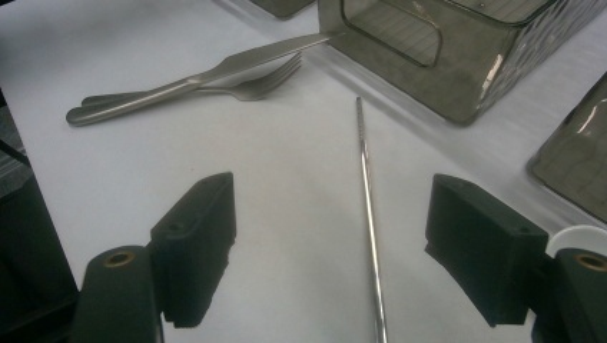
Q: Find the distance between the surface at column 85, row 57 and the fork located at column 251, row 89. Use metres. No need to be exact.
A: 0.18
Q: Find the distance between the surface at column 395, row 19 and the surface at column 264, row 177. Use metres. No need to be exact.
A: 0.13
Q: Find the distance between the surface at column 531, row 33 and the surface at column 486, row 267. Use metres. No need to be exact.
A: 0.15
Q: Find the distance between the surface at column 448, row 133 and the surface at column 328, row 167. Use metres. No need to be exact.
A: 0.08
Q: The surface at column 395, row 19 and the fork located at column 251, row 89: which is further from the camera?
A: fork located at column 251, row 89
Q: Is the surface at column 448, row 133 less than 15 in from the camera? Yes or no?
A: yes
